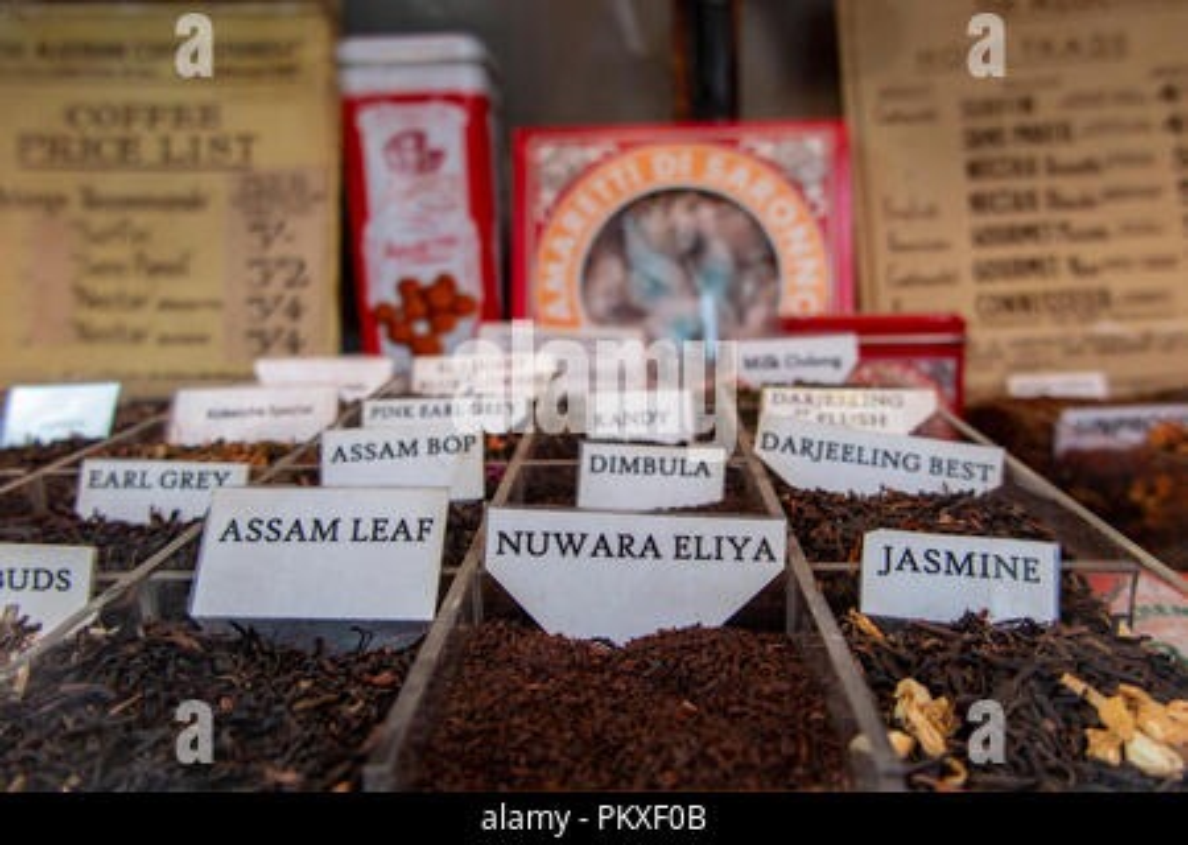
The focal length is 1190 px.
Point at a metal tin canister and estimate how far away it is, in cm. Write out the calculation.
Position in the image: (421, 191)
Edges: (415, 35), (426, 352)
Span in pixels = sqrt((426 - 415)^2 + (352 - 35)^2) = 317 px
Real span ≈ 15.9 cm
Depth = focal length * real span / span in pixels = 1190 * 15.9 / 317 = 59.7 cm
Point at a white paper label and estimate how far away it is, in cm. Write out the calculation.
Position in the image: (629, 569)
Edges: (487, 566), (782, 569)
Span in pixels = sqrt((782 - 487)^2 + (569 - 566)^2) = 295 px
Real span ≈ 8.7 cm
Depth = focal length * real span / span in pixels = 1190 * 8.7 / 295 = 35.1 cm
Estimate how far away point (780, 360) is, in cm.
53.3
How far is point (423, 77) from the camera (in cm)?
59.0
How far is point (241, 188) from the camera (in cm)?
60.5
